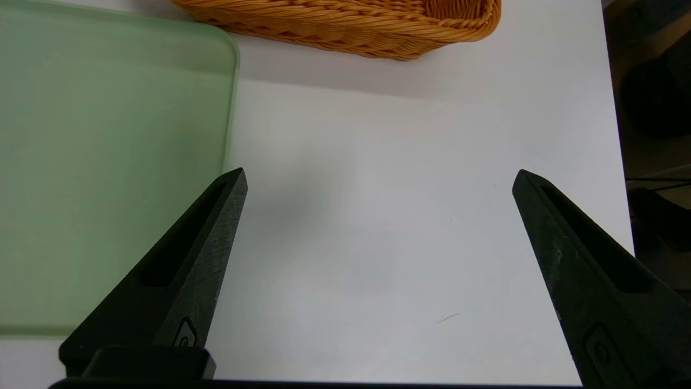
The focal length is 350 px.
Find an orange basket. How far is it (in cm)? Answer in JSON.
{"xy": [357, 26], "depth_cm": 26.0}
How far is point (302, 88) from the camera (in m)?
0.331
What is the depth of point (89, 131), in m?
0.288
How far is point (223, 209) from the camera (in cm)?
9.8
